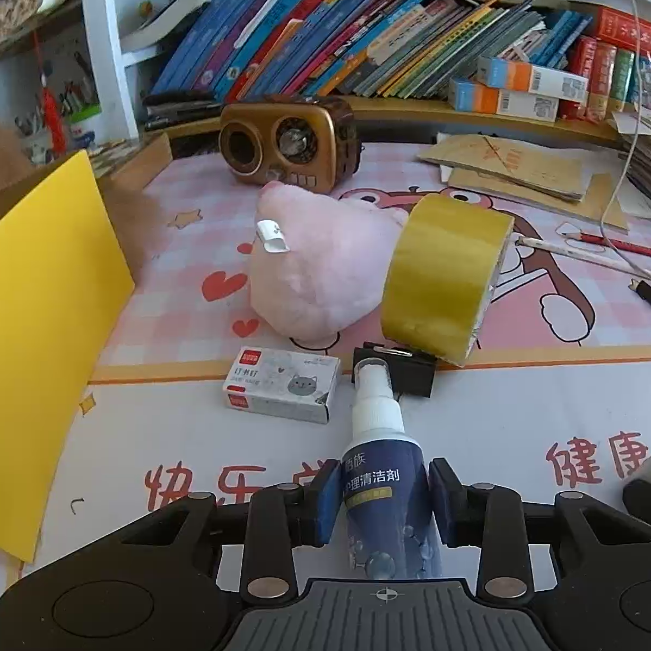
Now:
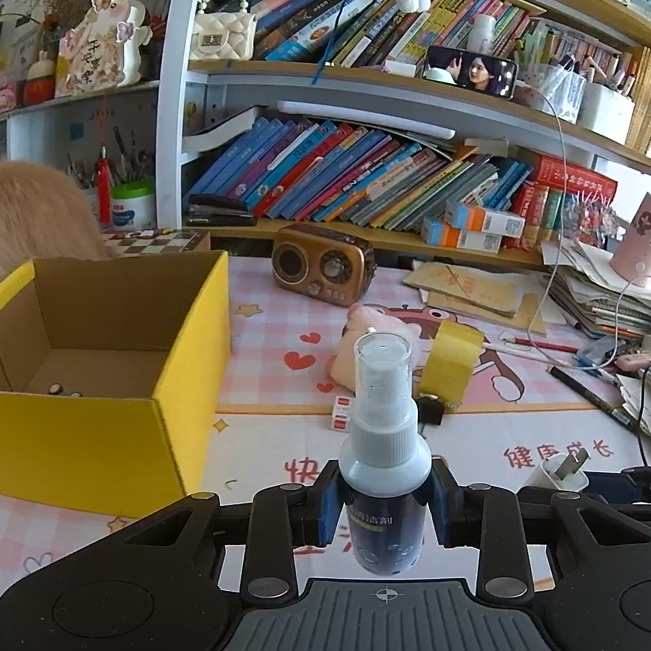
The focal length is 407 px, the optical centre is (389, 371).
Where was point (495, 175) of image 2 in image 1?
[541, 25]
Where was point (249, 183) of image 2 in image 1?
[216, 69]
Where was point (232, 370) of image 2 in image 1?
[129, 312]
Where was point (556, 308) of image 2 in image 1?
[638, 196]
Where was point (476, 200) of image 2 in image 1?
[520, 55]
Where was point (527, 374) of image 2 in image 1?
[601, 292]
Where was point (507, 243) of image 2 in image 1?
[566, 112]
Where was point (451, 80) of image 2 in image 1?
out of view
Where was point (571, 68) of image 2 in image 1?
out of view
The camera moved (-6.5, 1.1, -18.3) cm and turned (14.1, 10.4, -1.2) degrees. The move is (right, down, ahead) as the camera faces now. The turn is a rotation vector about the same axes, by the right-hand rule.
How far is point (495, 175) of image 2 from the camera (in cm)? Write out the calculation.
Same point in image 1: (541, 25)
Lens distortion: too large to triangulate
Depth by eye ≈ 69.6 cm
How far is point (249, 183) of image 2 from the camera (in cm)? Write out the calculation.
Same point in image 1: (216, 69)
Lens distortion: too large to triangulate
Depth by eye ≈ 63.7 cm
